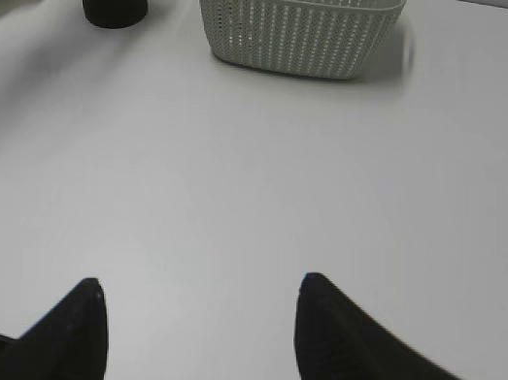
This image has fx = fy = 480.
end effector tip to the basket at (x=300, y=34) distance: 40.8 cm
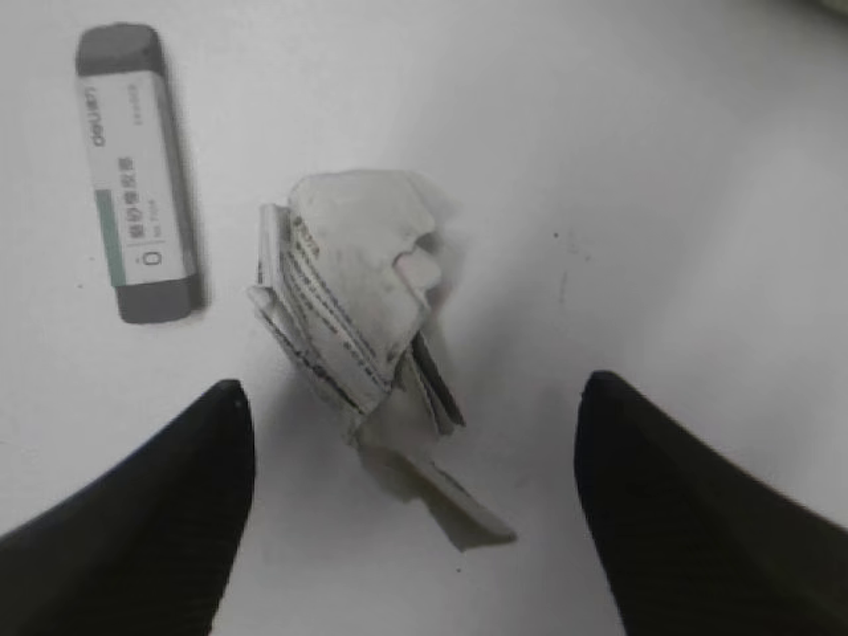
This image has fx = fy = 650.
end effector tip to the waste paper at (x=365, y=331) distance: 3.2 cm
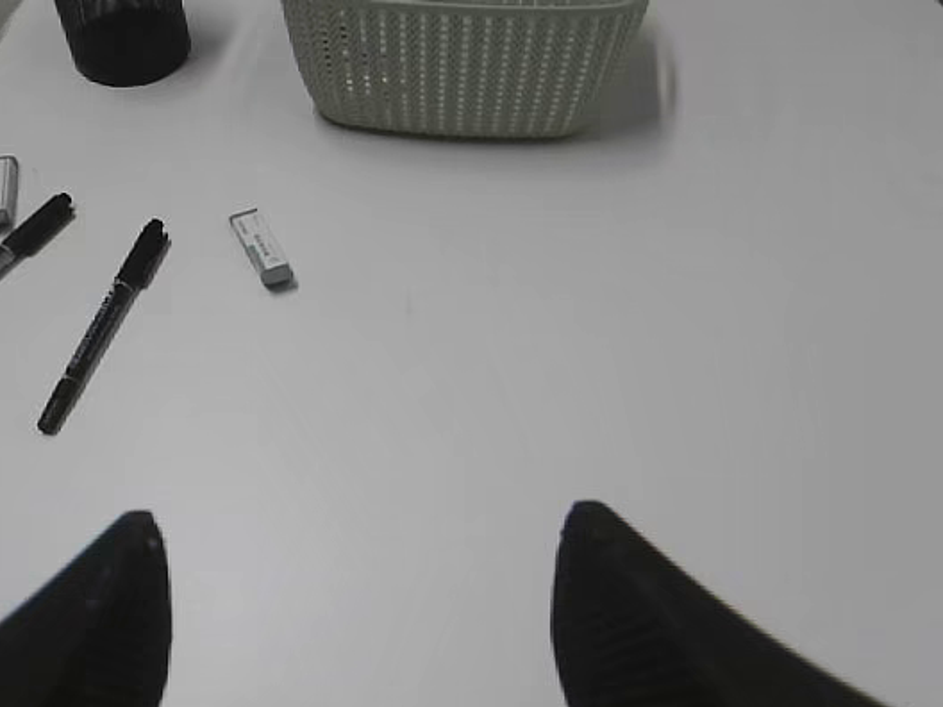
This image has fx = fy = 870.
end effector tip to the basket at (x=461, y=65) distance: 41.1 cm
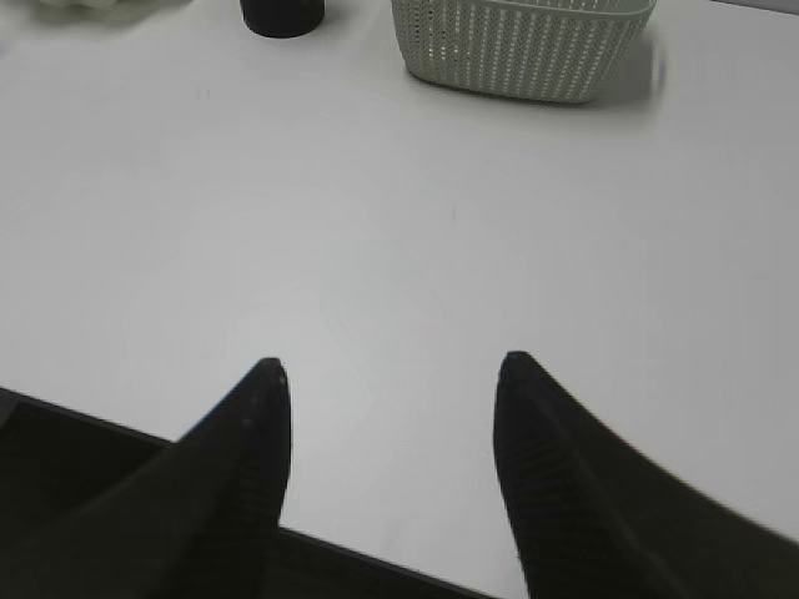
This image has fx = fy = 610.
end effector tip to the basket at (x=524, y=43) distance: 40.8 cm
